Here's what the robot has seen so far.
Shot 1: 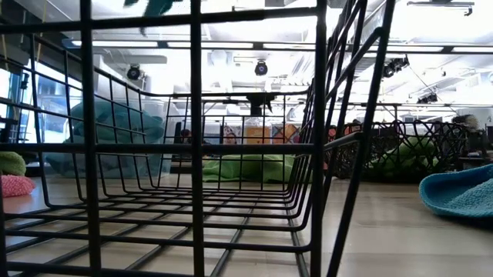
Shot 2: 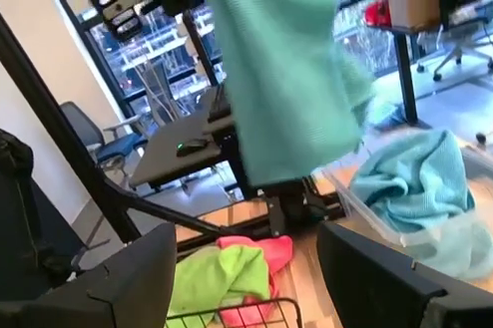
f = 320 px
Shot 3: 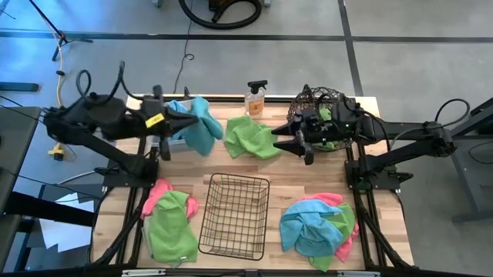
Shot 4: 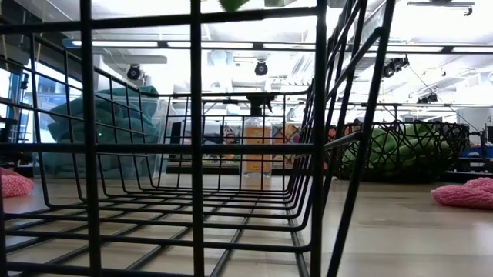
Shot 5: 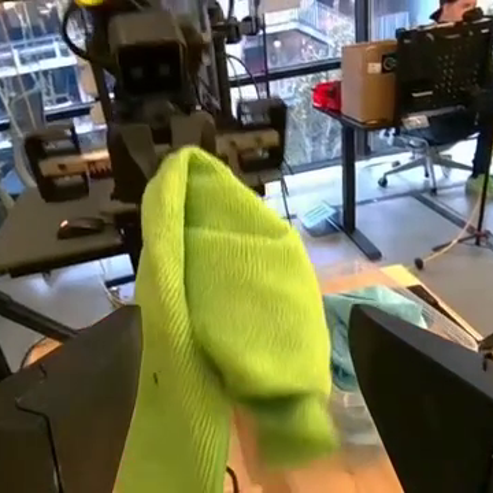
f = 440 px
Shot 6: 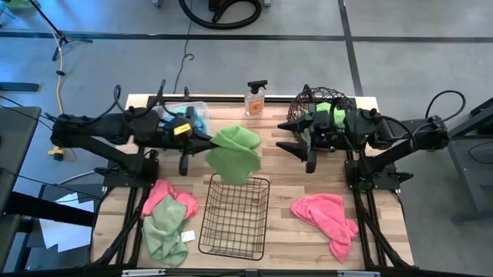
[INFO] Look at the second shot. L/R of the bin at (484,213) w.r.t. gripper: right
